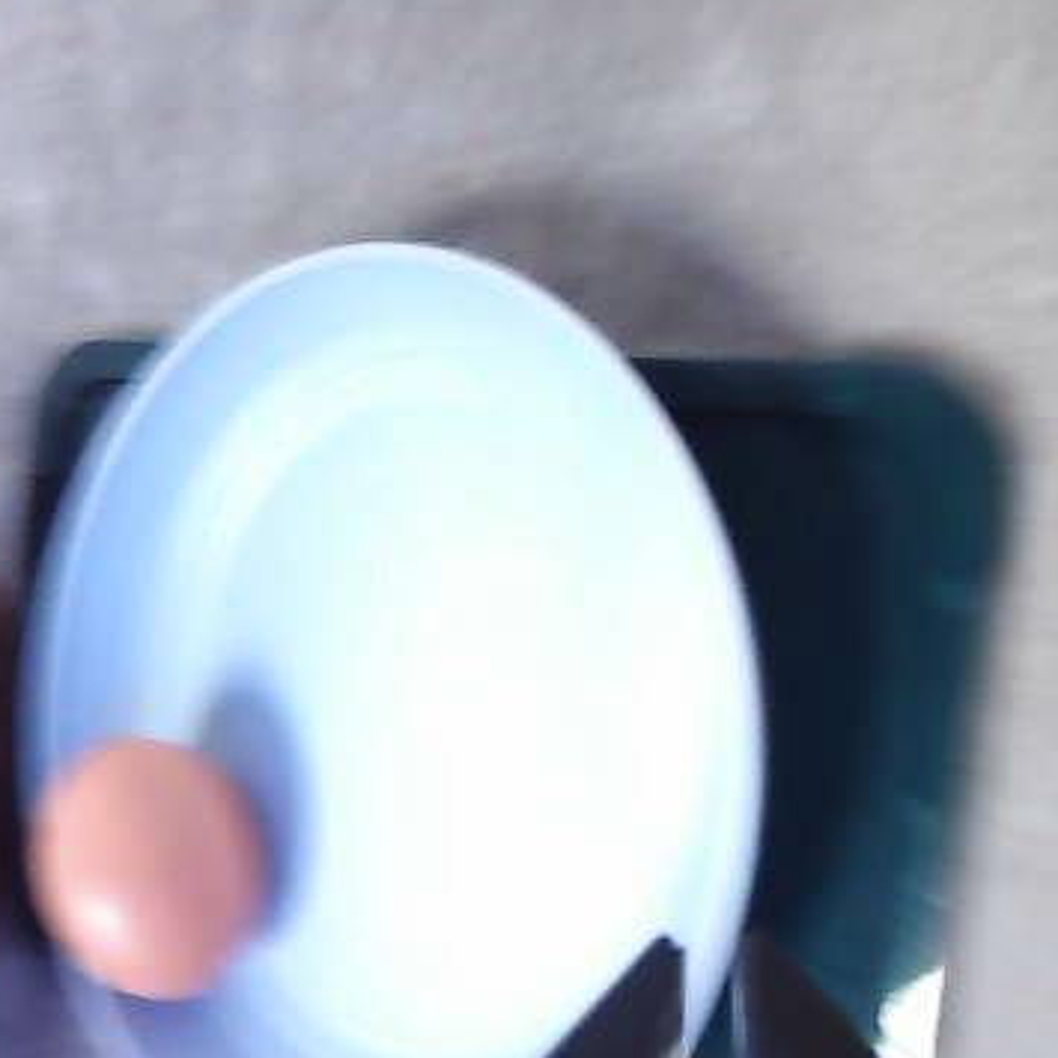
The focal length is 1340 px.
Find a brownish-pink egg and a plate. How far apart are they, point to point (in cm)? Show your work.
Brownish-pink egg: pixel (147, 841), depth: about 29.0 cm
Plate: pixel (391, 552), depth: about 29.0 cm
Difference across the image: about 8.1 cm
Depth difference = 29.0 - 29.0 = 0.0 cm
Straight-line distance = sqrt(difference across the image^2 + depth difference^2) = sqrt(8.1^2 + 0.0^2) = 8.1 cm
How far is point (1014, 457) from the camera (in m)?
0.238
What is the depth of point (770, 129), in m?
0.258
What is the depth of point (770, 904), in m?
0.256
